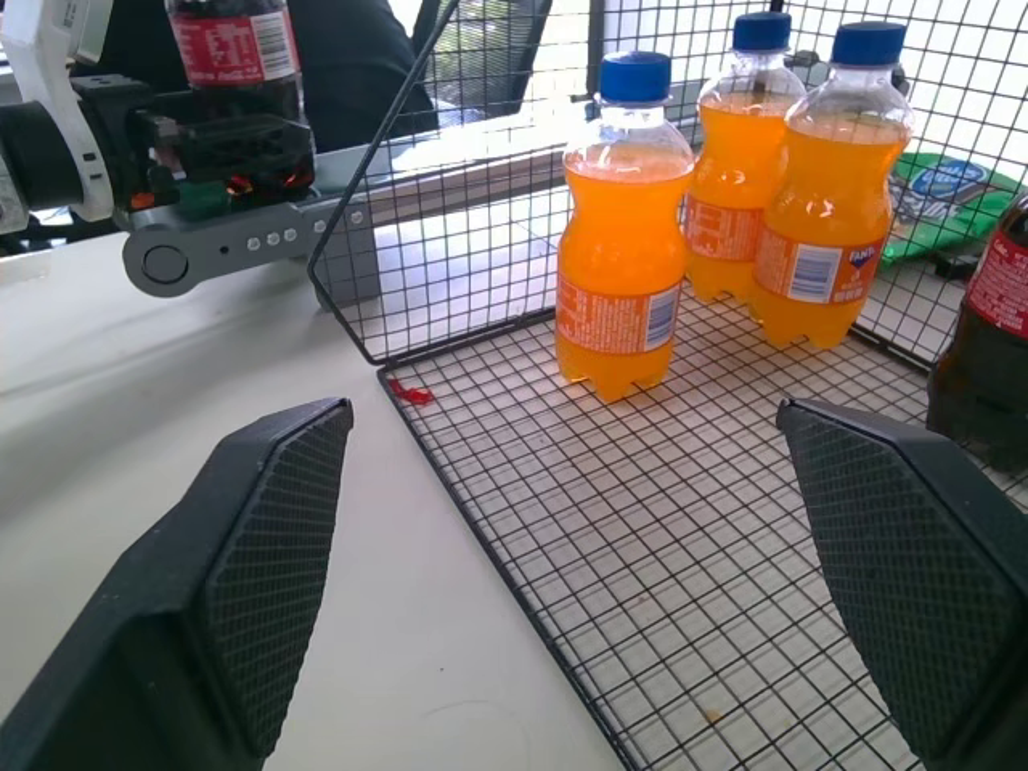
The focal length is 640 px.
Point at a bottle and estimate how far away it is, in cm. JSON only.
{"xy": [630, 161], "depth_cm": 27.1}
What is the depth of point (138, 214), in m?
0.344
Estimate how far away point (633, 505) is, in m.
0.274
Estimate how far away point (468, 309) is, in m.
0.410
